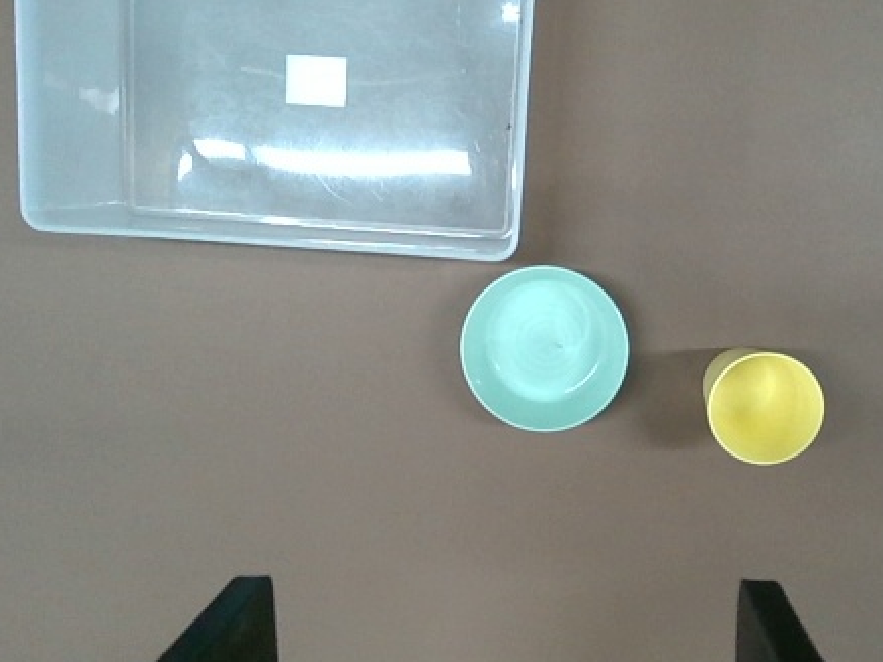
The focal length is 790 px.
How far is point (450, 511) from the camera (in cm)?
61.5
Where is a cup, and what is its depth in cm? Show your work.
Location: (762, 397)
Edge pixels: (707, 406), (823, 406)
Size in the image = 823 - 707 = 116 px
True size ~ 7.7 cm
Depth = focal length * true size / size in the image = 790 * 7.7 / 116 = 52.4 cm
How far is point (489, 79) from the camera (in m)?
0.574
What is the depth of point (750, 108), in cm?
57.1
